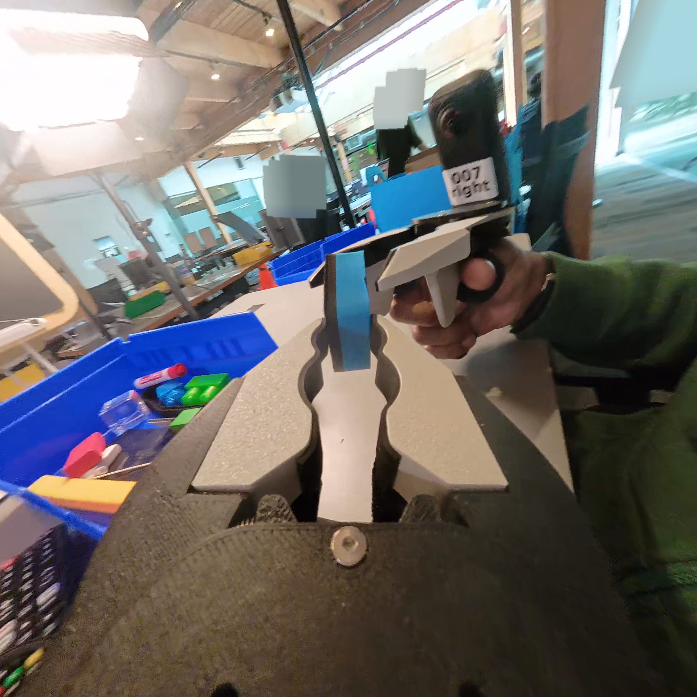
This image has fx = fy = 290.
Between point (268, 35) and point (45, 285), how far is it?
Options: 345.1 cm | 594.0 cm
594.0 cm

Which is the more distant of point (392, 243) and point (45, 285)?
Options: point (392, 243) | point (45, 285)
point (45, 285)

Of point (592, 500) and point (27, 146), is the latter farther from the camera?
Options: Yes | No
Yes

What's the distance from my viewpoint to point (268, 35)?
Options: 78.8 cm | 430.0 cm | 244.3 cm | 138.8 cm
430.0 cm

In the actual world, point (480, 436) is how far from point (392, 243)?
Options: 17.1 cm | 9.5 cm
17.1 cm

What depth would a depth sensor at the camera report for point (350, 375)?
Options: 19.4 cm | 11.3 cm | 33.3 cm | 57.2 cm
33.3 cm

